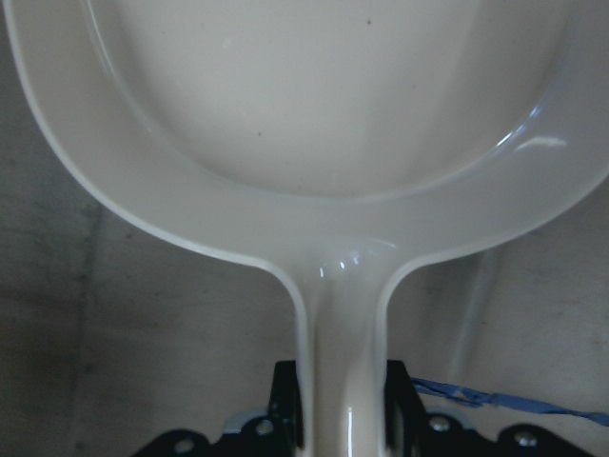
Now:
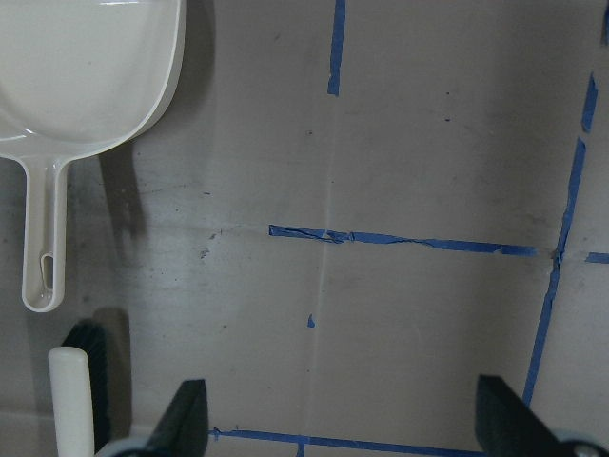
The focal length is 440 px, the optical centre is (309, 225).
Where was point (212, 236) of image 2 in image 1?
hidden
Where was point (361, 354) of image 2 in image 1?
out of view
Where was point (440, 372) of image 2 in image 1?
out of view
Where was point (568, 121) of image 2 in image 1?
out of view
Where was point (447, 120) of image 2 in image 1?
out of view
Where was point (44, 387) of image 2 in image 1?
out of view
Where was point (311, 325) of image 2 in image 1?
out of view
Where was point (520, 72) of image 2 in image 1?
out of view
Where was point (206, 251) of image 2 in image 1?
hidden
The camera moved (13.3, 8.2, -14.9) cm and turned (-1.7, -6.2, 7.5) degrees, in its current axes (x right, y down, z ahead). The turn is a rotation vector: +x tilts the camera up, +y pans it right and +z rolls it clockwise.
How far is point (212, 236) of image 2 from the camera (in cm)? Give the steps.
In image 1: hidden, so can't triangulate
Depth by eye ≈ 44.8 cm
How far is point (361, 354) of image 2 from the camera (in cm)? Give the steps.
In image 1: out of view, so can't triangulate
Depth by eye ≈ 47.0 cm
